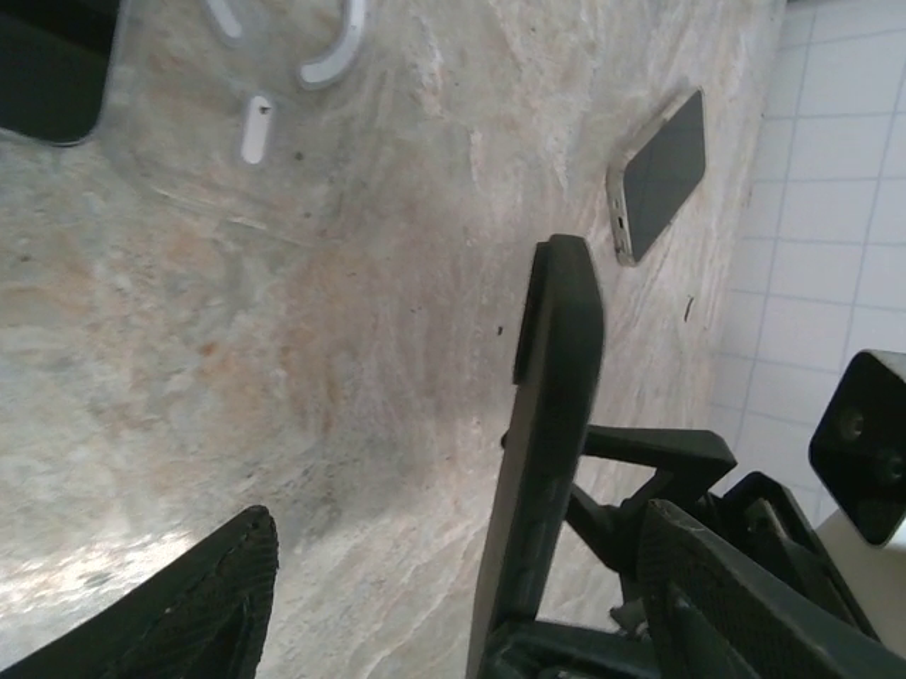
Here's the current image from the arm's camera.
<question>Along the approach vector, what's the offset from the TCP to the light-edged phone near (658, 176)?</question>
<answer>315 millimeters.</answer>
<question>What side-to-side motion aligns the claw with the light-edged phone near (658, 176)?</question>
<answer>Right by 138 millimeters.</answer>
